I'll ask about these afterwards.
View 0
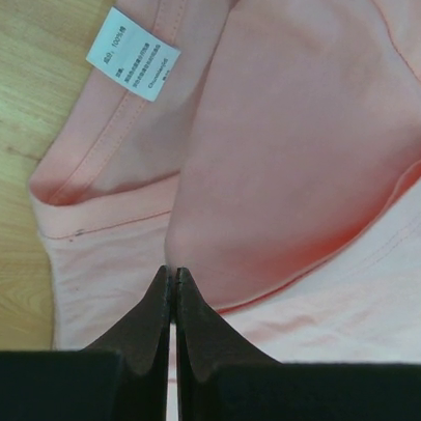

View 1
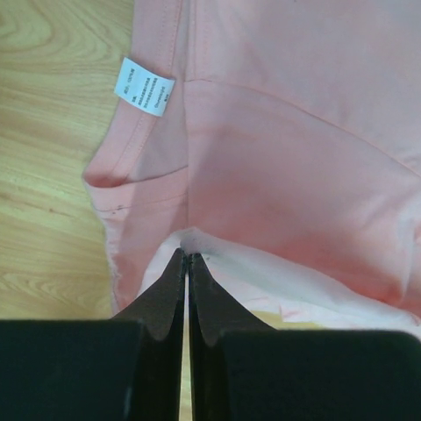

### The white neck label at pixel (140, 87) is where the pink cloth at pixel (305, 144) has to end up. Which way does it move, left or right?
left

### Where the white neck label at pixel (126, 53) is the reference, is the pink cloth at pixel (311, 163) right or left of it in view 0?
right

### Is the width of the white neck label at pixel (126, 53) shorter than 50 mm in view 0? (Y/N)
Y

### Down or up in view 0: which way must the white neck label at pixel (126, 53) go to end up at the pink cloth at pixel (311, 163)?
down

